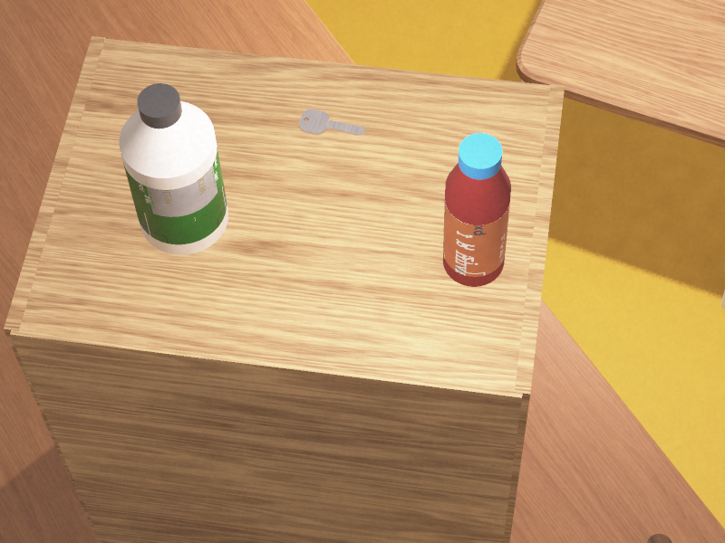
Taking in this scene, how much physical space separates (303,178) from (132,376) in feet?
0.668

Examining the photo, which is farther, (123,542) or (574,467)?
(574,467)

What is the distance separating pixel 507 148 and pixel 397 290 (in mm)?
156

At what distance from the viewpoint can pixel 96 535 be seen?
1.580 metres

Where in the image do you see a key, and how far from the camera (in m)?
(323,123), 1.312 m

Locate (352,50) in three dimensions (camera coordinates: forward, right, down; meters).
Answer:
(3.030, -0.019, -0.410)

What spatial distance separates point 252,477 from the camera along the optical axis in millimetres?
1389

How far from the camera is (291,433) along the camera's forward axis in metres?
1.301

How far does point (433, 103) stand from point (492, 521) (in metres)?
0.360

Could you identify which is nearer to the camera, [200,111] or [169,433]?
[200,111]

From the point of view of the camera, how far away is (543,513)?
1736 mm

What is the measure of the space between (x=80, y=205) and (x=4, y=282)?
652 millimetres

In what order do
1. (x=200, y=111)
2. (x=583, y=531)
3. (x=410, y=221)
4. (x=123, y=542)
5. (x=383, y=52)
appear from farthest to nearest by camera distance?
(x=383, y=52) → (x=583, y=531) → (x=123, y=542) → (x=410, y=221) → (x=200, y=111)

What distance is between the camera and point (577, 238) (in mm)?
2807

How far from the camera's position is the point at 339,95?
52.36 inches

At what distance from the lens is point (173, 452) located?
137.0 centimetres

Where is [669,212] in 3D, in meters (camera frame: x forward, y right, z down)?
(2.830, 0.530, -0.103)

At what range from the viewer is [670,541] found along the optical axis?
166.7 cm
